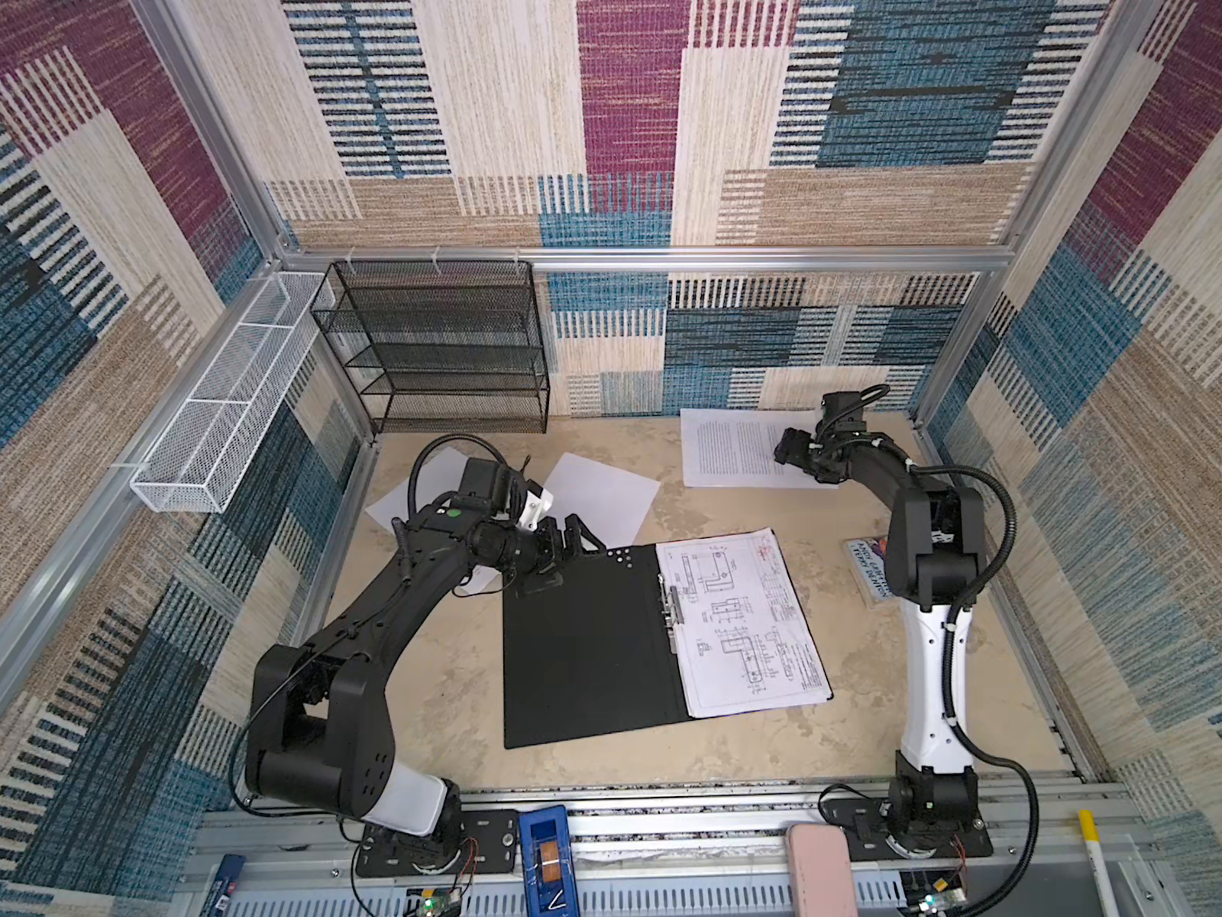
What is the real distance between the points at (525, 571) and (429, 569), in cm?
20.7
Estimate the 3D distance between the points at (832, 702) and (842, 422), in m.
0.427
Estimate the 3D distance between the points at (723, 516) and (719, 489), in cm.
5.2
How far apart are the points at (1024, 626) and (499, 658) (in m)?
0.875
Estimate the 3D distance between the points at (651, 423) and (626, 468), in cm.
14.7
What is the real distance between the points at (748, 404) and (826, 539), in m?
0.364
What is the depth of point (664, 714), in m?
0.853
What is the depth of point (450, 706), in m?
0.863
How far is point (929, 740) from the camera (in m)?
0.660
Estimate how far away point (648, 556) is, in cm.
101.9
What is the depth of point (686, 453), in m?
1.170
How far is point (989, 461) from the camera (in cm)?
106.0
